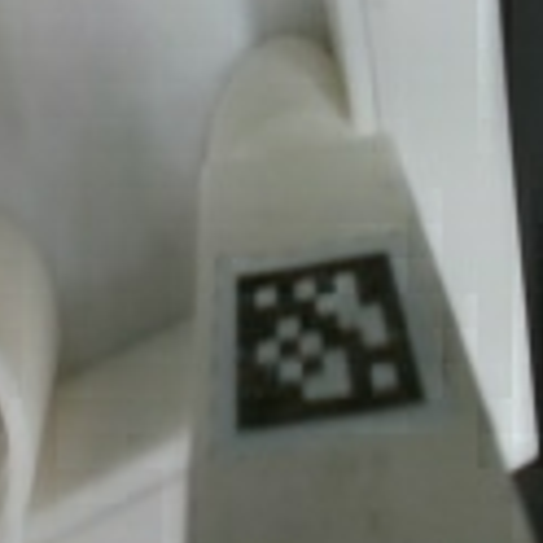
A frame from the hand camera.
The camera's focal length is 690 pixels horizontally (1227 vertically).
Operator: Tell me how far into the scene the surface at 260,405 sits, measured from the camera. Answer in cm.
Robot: Approximately 8.0 centimetres.
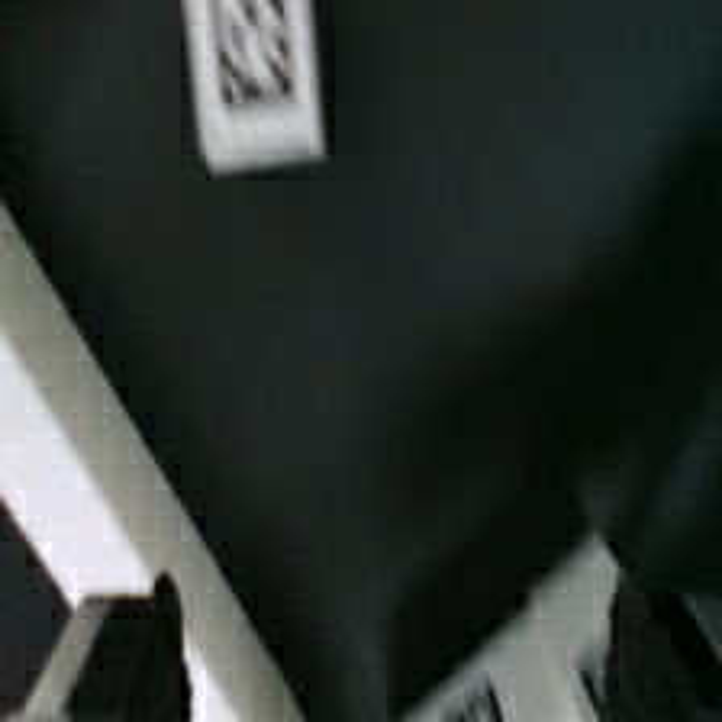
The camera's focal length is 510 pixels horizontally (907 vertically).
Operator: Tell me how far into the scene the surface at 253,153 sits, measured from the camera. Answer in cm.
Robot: Approximately 13.3 centimetres.
